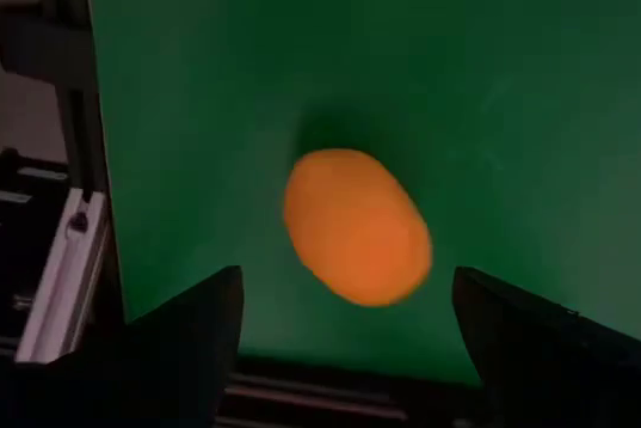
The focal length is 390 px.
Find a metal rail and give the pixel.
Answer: <56, 291>
